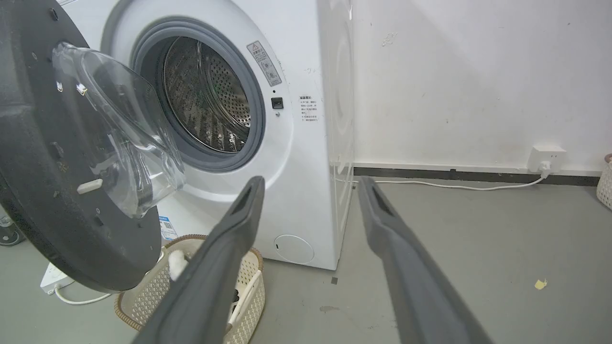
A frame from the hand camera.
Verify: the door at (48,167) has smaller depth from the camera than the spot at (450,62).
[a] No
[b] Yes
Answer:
b
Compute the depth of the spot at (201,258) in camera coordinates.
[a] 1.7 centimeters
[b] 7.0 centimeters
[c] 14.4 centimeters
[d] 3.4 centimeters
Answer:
b
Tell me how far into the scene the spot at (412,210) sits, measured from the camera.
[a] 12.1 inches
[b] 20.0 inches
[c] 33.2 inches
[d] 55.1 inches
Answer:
c
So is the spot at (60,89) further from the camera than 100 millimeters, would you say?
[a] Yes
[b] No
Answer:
a
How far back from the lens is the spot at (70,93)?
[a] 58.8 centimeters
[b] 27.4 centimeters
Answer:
b
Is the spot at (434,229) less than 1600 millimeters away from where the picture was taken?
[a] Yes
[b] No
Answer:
a
